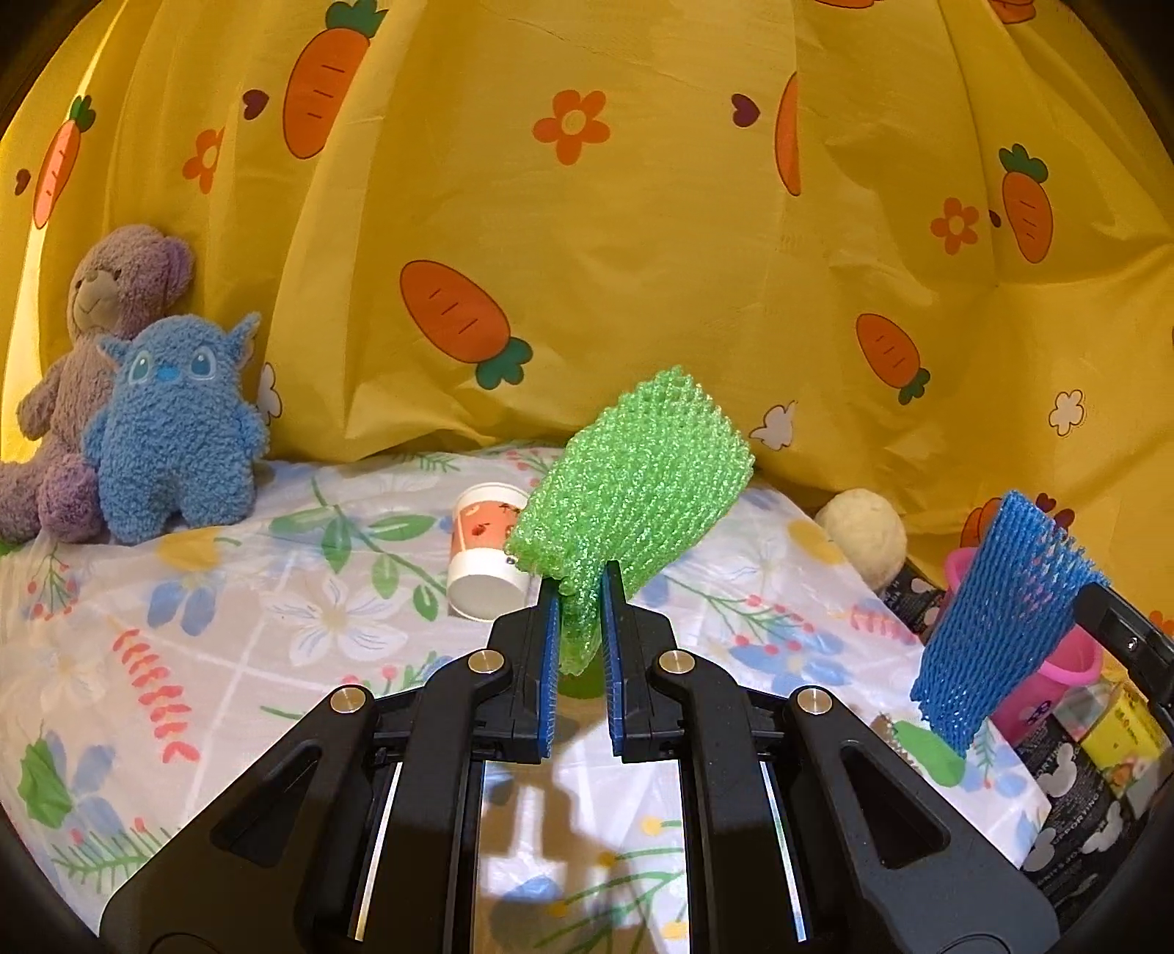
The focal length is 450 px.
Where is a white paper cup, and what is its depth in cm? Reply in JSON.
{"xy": [486, 588], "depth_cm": 27.6}
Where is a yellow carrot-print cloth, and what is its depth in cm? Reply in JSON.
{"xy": [890, 223], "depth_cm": 41.2}
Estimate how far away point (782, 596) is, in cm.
35.8
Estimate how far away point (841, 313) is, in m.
0.49
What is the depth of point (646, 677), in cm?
7.6
